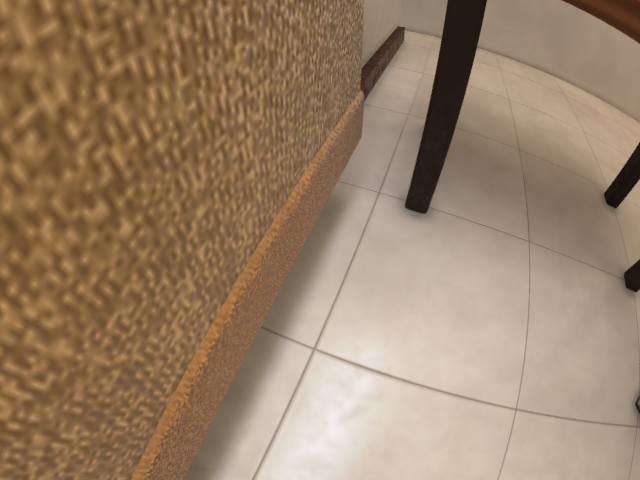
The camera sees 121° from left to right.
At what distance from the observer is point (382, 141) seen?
41.02 inches

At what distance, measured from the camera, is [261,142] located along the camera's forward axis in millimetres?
294

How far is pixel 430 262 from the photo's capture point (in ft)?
2.46

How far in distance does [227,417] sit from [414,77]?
163.4cm

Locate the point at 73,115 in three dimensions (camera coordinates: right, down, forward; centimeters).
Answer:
(-12.1, -6.1, 10.5)

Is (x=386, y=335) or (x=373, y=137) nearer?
(x=386, y=335)

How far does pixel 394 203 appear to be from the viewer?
2.849 ft

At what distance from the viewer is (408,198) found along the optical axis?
81.2 centimetres

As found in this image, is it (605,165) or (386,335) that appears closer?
(386,335)

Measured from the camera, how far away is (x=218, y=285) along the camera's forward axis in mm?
299

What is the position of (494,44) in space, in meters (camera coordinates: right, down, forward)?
(1.325, -1.485, 1.696)

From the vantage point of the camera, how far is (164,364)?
237mm

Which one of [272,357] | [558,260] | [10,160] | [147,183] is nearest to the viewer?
[10,160]

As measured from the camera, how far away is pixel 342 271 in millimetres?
745

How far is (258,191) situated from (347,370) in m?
0.45

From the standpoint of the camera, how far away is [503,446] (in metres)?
0.47

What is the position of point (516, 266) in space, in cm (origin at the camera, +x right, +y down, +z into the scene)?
(55.4, 7.5, 72.9)

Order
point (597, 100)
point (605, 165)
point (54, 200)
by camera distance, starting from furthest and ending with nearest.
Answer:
point (597, 100) > point (605, 165) > point (54, 200)

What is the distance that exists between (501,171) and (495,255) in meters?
0.39

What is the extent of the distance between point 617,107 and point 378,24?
2171mm

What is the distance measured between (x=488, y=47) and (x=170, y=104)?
2.51m

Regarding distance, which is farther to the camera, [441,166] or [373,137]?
[373,137]

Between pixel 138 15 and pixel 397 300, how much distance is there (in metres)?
0.70
